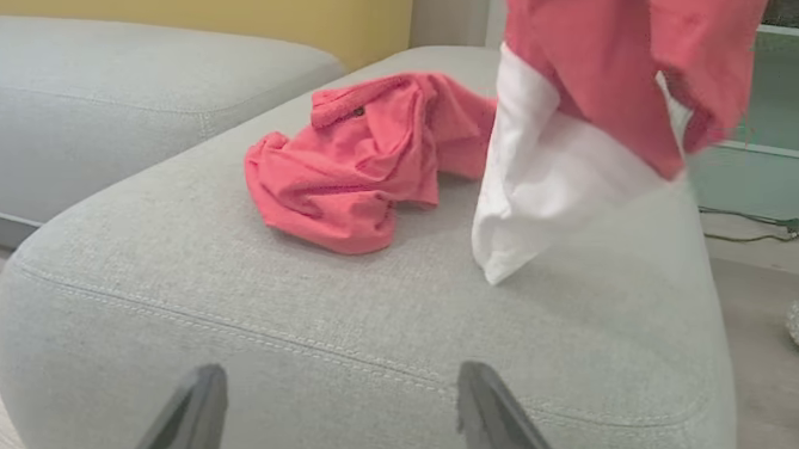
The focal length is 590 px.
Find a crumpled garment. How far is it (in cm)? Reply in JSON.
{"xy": [363, 157], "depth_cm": 41.9}
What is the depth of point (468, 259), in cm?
41.9
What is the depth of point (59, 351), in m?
0.47
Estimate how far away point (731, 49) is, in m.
0.21
